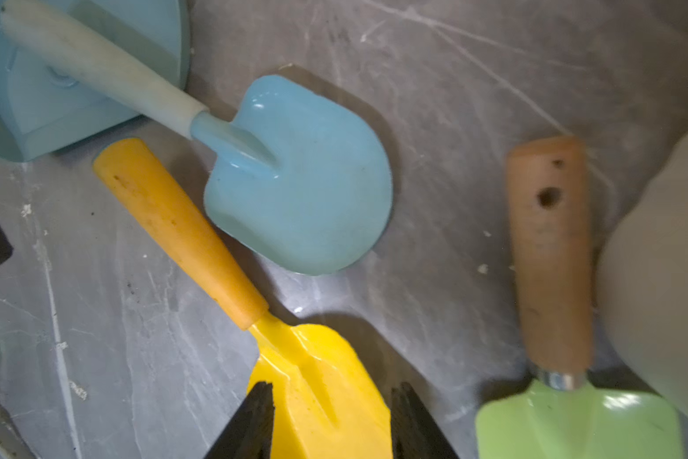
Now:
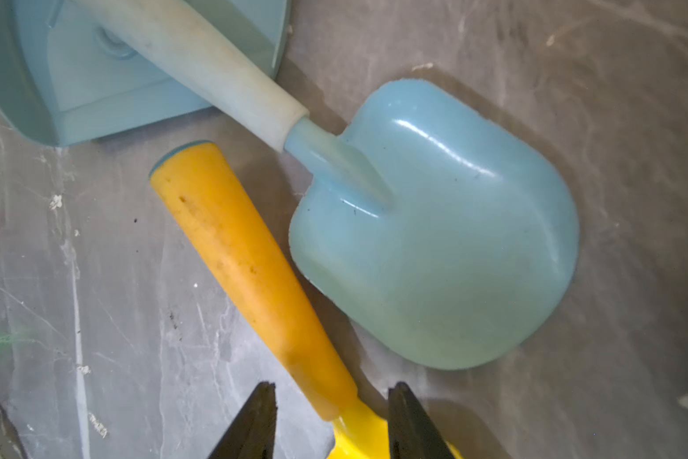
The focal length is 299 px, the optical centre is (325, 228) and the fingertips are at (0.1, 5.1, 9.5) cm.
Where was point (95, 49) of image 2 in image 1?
[46, 83]
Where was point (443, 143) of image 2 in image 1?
[302, 117]
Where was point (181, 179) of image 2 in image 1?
[114, 163]
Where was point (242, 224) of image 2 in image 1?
[164, 191]
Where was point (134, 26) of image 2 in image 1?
[71, 62]
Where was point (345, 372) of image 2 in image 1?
[258, 294]
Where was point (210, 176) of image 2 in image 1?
[136, 159]
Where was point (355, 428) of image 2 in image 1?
[268, 335]
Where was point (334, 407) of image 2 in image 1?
[250, 319]
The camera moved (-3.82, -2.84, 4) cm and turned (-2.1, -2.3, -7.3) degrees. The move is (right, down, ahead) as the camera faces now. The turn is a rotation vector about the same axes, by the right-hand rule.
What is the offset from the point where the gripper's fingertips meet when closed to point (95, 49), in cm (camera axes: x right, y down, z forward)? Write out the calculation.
In image 1: (46, 83)
Lens distortion: small, but non-square pixels can throw off triangulation
Estimated depth: about 13.1 cm
Right of the camera: about -10.2 cm
Down from the camera: about -7.3 cm
Offset = (right, down, depth) - fingertips = (-10.2, -7.3, 13.1) - (0.1, 5.1, 9.5) = (-10.3, -12.4, 3.6) cm
Between the fingers? no
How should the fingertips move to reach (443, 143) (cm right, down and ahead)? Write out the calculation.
In image 1: (302, 117)
Lens distortion: small
Corrected for the turn = (302, 117) rotated by (2.1, 2.3, 7.3) degrees = (329, 103)
Parallax in x = 329 - 443 = -114 px
Pixels from centre = 329 - 325 = 4 px
Depth = (focal length * move right - pixels from centre * move ahead) / parallax = (299 * (-3.82) - 4 * 4) / (-114) = (-1142.18 - 16) / (-114) = -1158.18 / (-114) = 10.2 cm
Right of the camera: about 4.0 cm
Down from the camera: about -2.7 cm
Offset = (right, down, depth) - fingertips = (4.0, -2.7, 10.2) - (0.1, 5.1, 9.5) = (3.9, -7.8, 0.7) cm
Between the fingers? no
